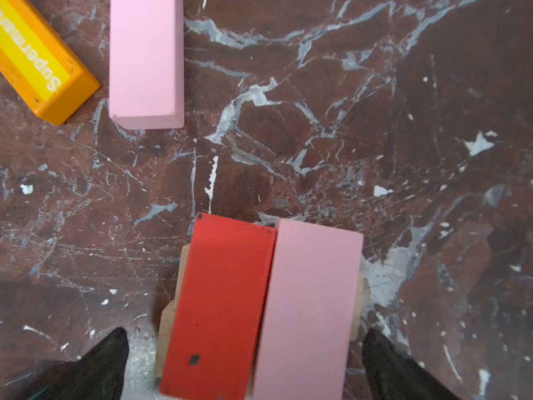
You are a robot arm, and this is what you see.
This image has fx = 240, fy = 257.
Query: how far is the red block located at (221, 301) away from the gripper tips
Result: 2.3 centimeters
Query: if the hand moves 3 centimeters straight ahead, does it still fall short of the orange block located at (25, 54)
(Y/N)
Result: Y
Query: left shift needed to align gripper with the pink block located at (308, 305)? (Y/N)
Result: N
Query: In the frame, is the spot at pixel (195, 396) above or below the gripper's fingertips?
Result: below
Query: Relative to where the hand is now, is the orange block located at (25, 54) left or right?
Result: left
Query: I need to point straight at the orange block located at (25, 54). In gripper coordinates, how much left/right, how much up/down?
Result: left: 9.6 centimeters, up: 9.6 centimeters
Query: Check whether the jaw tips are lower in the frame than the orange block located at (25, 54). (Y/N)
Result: Y
